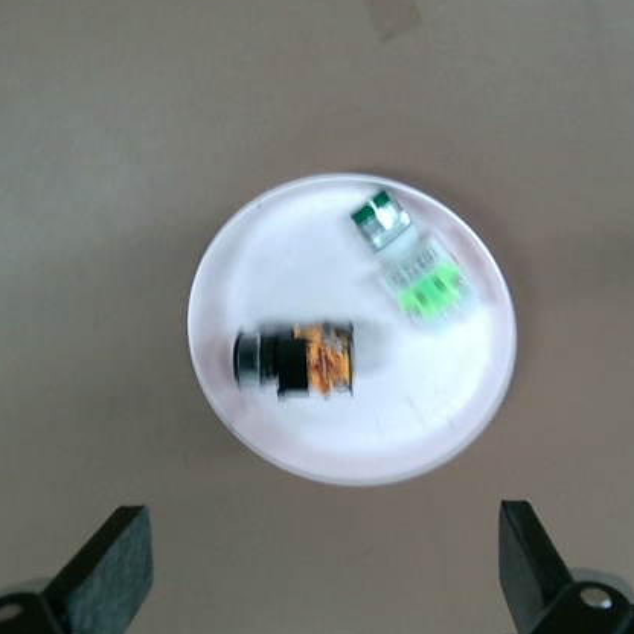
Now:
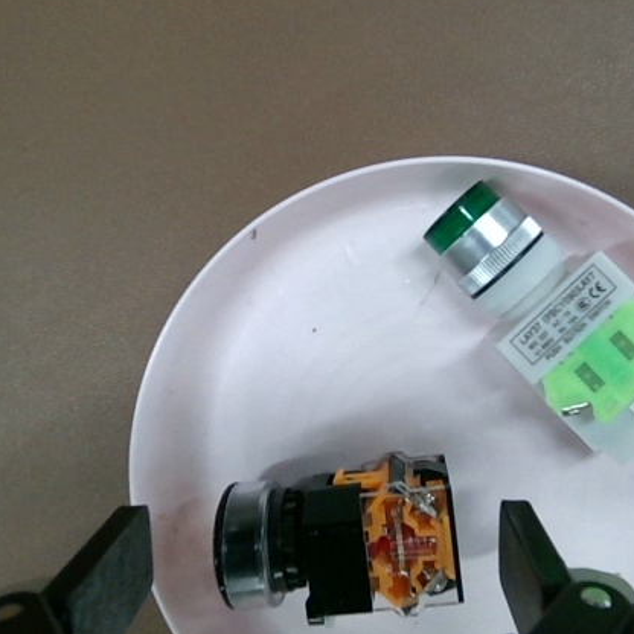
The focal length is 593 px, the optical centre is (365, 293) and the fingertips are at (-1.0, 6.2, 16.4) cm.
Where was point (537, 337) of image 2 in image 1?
[398, 278]
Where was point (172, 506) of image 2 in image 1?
[209, 339]
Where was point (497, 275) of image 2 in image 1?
[385, 244]
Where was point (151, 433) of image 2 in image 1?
[199, 302]
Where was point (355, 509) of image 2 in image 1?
[304, 351]
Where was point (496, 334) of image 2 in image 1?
[382, 271]
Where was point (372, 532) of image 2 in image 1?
[311, 361]
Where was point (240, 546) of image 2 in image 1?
[246, 361]
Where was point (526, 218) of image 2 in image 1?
[403, 213]
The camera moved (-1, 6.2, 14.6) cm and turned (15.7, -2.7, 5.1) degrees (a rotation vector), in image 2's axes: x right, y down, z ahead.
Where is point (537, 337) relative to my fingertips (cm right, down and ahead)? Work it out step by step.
Same point in image 1: (398, 278)
Lens distortion: small
Without the rotation = (398, 278) rotated by (-15.7, 2.7, -5.1) degrees = (434, 439)
Disparity in x = 434 − 537 = -103 px
Pixels from centre = 434 − 365 = 69 px
Depth = (focal length × move right − pixels from centre × move ahead) ÷ disparity = (593 × (-1) − 69 × 14.6) ÷ (-103) = (-593 − 1007.4) ÷ (-103) = -1600.4 ÷ (-103) = 15.5 cm
Right of the camera = (x − centre x) × depth ÷ focal length = (537 − 365) × 15.5 ÷ 593 = 4.5 cm
Down from the camera = (y − centre y) × depth ÷ focal length = (337 − 293) × 15.5 ÷ 593 = 1.2 cm
Offset = (right, down, depth) − fingertips = (4.5, 1.2, 15.5) − (-1.0, 6.2, 16.4) = (5.5, -5.0, -0.9) cm
Between the fingers? no
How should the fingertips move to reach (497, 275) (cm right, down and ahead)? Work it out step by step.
Same point in image 1: (385, 244)
Lens distortion: small
Without the rotation = (385, 244) rotated by (-15.7, 2.7, -5.1) degrees = (417, 405)
Disparity in y = 405 − 275 = 130 px
Pixels from centre = 405 − 293 = 112 px
Depth = (focal length × move down − pixels from centre × move ahead) ÷ disparity = (593 × 6.2 − 112 × 14.6) ÷ 130 = (3676.6 − 1635.2) ÷ 130 = 2041.4 ÷ 130 = 15.7 cm
Right of the camera = (x − centre x) × depth ÷ focal length = (497 − 365) × 15.7 ÷ 593 = 3.5 cm
Down from the camera = (y − centre y) × depth ÷ focal length = (275 − 293) × 15.7 ÷ 593 = -0.5 cm
Offset = (right, down, depth) − fingertips = (3.5, -0.5, 15.7) − (-1.0, 6.2, 16.4) = (4.5, -6.7, -0.7) cm
Between the fingers? no
